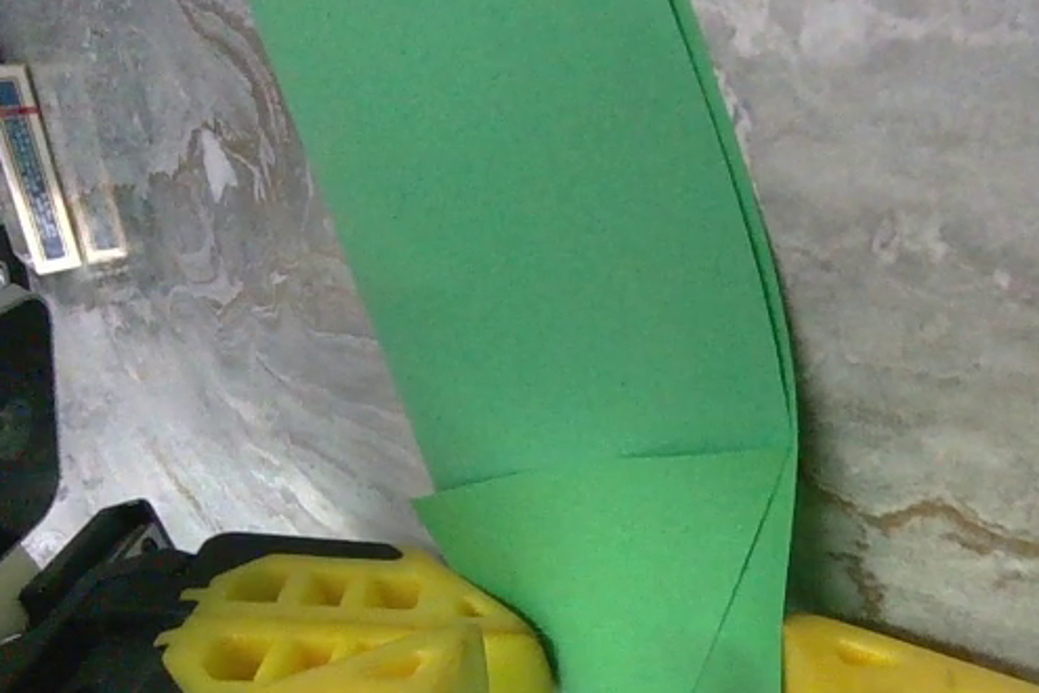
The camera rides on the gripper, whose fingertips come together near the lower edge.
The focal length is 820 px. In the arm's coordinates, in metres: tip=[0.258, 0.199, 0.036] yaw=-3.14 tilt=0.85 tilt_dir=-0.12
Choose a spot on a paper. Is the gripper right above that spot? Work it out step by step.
Paper: at (475, 13)
Where the gripper would land: (750, 581)
Error right in the picture ≈ -0.050 m
Error up in the picture ≈ 0.070 m
Picture right, in the arm's axes = (cos(yaw), sin(yaw)) = (cos(-3.14), sin(-3.14)) = (-1.000, -0.002)
Picture up, in the arm's axes = (-sin(yaw), cos(yaw)) = (0.002, -1.000)
Move = error right × picture right + error up × picture up = -0.050 × (-1.000, -0.002) + 0.070 × (0.002, -1.000) = (0.050, -0.070) m
Goal = tip + move = (0.258, 0.199) + (0.050, -0.070) = (0.308, 0.129) m
Distance to move = √(0.050² + (-0.070)²) = 0.086 m
Lined up (within 0.02 m)? 0.086 ≥ 0.02, so no
